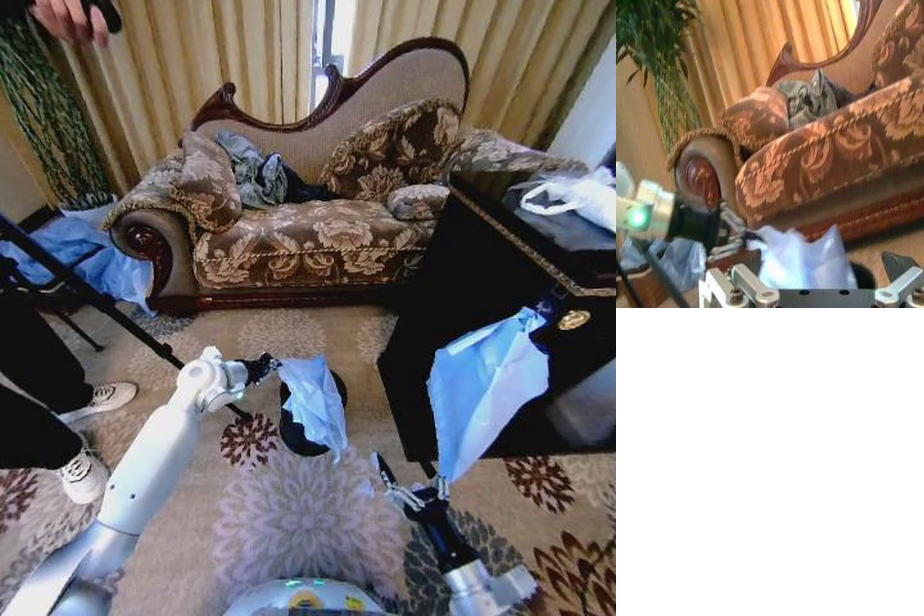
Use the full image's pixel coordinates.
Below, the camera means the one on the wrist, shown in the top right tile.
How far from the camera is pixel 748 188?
117.0cm

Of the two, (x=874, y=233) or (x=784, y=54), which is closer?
(x=874, y=233)

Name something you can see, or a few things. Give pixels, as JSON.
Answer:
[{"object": "garbage bag", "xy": [801, 261]}]

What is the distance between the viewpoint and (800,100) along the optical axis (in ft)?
5.562

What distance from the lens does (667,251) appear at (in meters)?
1.691

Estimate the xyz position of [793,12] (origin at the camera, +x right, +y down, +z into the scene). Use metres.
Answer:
(0.227, -0.991, 2.570)

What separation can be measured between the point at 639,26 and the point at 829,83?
4.788 ft

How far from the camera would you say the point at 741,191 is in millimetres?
1187

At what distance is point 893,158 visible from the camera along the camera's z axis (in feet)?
3.000

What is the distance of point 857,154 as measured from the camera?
3.186 feet

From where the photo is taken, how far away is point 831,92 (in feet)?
5.107

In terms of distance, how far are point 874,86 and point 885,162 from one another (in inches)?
26.49

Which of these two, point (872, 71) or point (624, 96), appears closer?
point (872, 71)

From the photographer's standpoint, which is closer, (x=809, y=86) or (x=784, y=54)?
(x=809, y=86)

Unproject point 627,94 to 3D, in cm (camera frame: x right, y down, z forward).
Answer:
(-141.1, -44.5, 292.8)

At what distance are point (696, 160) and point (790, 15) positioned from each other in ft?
5.580

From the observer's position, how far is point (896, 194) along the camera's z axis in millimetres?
1014

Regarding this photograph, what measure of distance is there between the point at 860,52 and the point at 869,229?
1061mm
